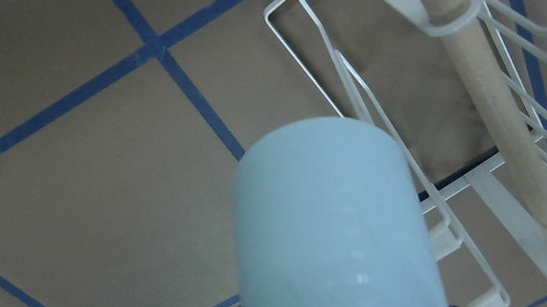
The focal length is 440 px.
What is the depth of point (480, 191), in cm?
37.8
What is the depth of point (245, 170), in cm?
15.8
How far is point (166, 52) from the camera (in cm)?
30.3
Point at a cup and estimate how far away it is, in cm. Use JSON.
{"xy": [335, 225], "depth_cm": 13.4}
